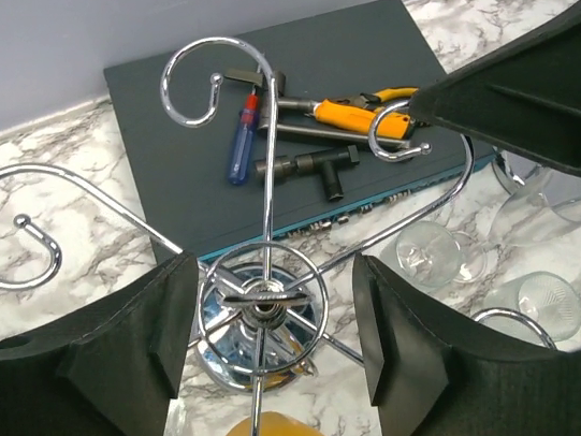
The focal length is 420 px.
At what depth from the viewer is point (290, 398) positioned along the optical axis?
0.468 meters

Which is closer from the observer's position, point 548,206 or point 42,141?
point 548,206

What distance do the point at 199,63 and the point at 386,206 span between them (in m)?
0.313

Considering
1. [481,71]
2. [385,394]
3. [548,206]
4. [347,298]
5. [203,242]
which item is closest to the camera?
[385,394]

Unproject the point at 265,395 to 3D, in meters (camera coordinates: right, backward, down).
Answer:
(-0.027, -0.468, 0.197)

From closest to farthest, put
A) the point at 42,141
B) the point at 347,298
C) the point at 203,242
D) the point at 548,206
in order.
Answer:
the point at 548,206 → the point at 203,242 → the point at 347,298 → the point at 42,141

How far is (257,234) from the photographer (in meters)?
0.485

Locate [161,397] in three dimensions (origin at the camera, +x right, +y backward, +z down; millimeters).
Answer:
(-33, -108, 46)

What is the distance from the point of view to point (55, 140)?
0.557 m

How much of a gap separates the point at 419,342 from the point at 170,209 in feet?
1.453

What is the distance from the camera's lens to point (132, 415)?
0.293ft

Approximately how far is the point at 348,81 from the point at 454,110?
0.392 metres

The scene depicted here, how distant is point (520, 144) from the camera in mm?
189

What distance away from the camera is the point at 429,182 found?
0.541 m

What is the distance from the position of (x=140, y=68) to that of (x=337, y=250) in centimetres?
35.2

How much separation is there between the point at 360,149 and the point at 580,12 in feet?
1.201

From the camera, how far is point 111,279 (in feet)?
1.638

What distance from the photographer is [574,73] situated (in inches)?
6.61

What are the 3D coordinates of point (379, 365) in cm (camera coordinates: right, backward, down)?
(2.3, -10.9, 3.8)

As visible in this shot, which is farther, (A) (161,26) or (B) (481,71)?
(A) (161,26)

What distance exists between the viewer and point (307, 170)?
19.75 inches

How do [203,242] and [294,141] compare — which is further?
[294,141]

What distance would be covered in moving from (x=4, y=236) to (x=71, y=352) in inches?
21.34
